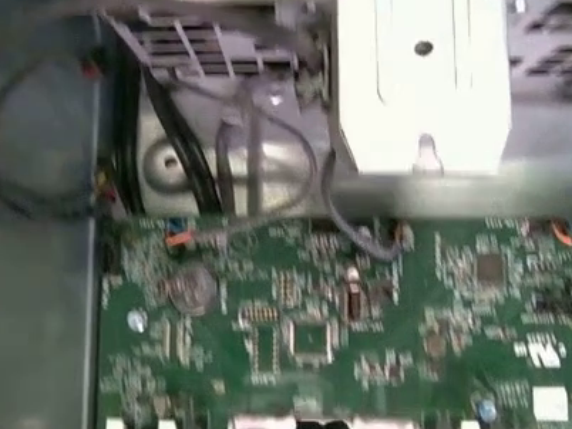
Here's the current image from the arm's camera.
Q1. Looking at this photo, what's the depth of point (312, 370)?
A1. 9.4 in

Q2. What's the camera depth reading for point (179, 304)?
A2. 9.3 in

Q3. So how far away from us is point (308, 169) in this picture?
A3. 9.8 in

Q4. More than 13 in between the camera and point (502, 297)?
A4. no

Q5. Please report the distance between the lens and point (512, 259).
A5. 9.5 in

